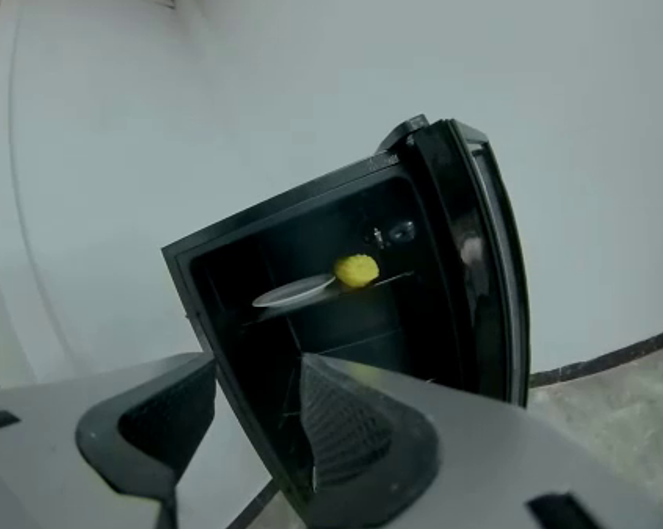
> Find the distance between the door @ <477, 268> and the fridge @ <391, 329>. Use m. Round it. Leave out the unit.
0.41
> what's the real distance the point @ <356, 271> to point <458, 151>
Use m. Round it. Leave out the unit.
0.21
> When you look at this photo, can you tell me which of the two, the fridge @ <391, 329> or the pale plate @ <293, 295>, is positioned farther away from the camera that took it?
fridge
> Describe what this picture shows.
A gripper faces an open black mini fridge against a pale wall, with a white plate and a bumpy yellow object on a shelf inside.
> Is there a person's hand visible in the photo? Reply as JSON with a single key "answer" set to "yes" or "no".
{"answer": "no"}
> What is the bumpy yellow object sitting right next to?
A white plate
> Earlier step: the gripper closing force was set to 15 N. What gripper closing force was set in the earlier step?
15 N
